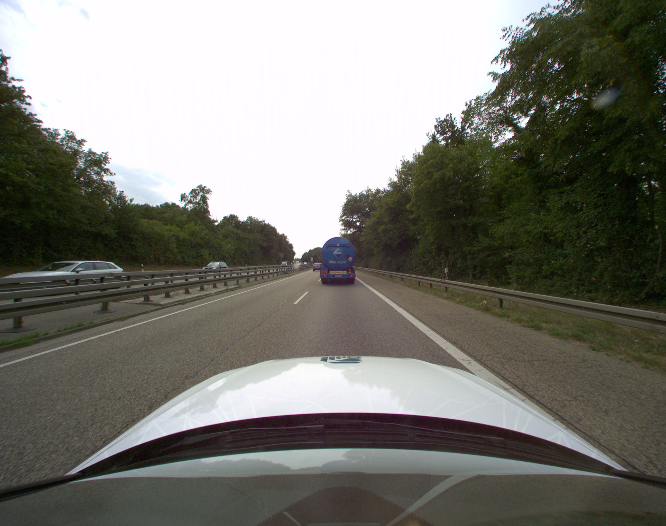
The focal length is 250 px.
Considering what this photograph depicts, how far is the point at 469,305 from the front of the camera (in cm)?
851

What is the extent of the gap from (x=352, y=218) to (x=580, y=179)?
47.8 m

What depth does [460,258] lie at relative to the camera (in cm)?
1688

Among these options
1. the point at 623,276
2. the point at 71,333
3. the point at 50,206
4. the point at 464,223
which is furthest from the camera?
the point at 50,206

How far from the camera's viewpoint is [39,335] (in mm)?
5175

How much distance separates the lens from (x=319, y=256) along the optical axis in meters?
17.0

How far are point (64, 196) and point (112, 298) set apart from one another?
17.8 m

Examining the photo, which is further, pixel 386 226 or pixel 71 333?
pixel 386 226

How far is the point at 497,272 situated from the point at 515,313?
9.09 m

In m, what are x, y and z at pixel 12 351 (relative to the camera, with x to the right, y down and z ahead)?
(-5.78, 1.58, 4.42)

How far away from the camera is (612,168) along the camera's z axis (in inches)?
234

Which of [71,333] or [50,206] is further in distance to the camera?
[50,206]

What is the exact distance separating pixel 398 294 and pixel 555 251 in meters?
6.43

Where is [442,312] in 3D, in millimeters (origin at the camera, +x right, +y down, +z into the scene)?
(3115, 1498, 7399)

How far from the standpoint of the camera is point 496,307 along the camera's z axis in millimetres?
7730

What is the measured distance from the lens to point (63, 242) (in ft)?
73.1

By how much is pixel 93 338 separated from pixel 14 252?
23.6 meters

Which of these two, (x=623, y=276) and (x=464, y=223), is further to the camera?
(x=464, y=223)

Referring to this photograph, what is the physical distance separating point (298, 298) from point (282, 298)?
0.74 meters

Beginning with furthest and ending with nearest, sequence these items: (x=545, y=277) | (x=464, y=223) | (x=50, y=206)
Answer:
(x=50, y=206), (x=464, y=223), (x=545, y=277)

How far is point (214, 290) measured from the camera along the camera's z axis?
536 inches

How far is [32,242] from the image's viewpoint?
803 inches

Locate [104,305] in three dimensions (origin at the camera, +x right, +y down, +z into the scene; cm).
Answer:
(-771, 144, 826)
